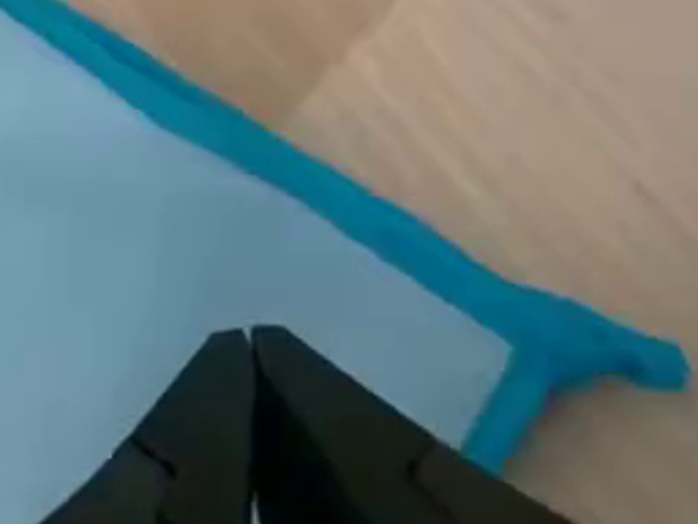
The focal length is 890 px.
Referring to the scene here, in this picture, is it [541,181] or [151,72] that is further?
[151,72]

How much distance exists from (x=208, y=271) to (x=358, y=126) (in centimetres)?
3.6

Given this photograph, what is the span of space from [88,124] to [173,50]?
23mm

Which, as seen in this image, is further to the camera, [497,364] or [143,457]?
[497,364]

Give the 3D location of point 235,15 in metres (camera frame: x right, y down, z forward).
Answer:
(-0.020, -0.044, 0.156)

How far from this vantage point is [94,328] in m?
0.163

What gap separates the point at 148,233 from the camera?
6.28 inches

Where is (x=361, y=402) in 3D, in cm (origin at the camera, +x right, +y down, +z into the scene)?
(0.1, 1.3, 8.5)

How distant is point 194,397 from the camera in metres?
0.083

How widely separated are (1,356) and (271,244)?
2.55 inches

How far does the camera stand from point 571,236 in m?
0.133

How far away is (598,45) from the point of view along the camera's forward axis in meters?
0.133

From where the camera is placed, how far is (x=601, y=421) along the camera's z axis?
0.130 meters

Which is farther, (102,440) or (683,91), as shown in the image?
(102,440)

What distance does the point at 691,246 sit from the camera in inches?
5.02

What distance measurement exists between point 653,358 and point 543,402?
1.5 cm

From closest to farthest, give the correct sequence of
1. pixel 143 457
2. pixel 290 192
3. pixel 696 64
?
1. pixel 143 457
2. pixel 696 64
3. pixel 290 192

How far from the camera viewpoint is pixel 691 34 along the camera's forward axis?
0.424ft

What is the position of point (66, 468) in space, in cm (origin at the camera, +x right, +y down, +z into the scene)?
(-5.4, 3.9, 16.3)

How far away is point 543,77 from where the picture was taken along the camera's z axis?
0.136 metres

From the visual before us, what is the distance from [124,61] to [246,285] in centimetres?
5.2

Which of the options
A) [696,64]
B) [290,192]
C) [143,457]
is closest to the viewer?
[143,457]

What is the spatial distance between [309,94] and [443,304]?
0.136 feet
